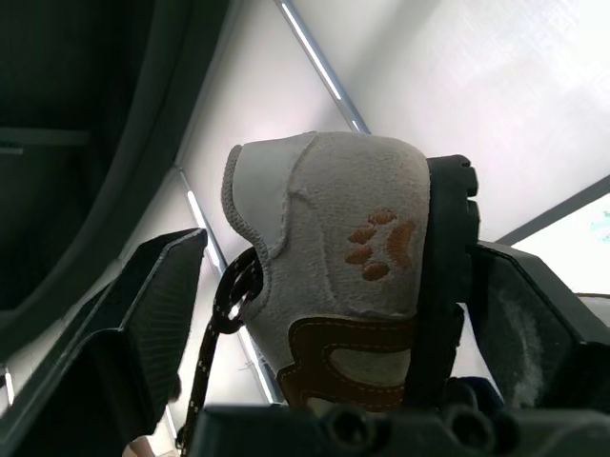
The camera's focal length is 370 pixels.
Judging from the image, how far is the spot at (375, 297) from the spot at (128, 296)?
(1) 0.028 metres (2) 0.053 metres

(2) 0.053 metres

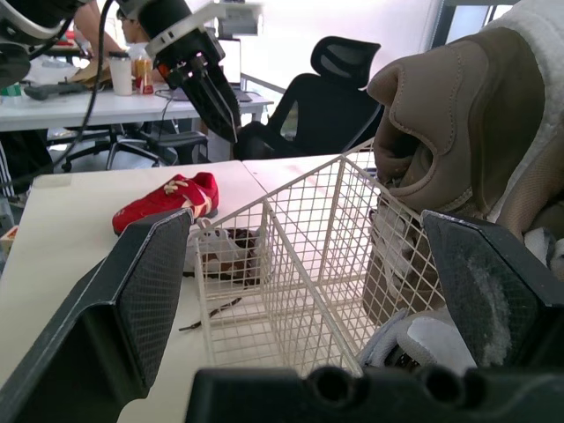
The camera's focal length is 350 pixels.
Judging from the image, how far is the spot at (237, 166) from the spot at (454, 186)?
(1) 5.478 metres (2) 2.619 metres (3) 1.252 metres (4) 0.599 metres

(4) 0.599 metres

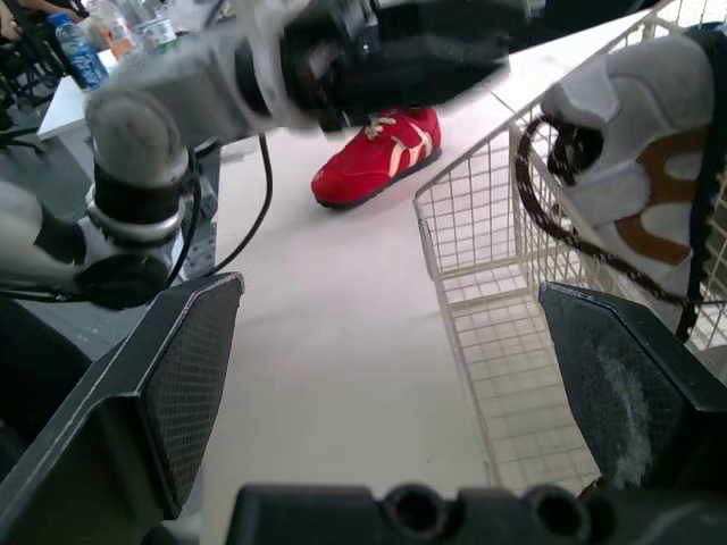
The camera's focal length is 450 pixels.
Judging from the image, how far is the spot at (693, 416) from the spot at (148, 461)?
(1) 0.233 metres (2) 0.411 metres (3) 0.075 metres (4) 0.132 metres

(3) 0.075 metres

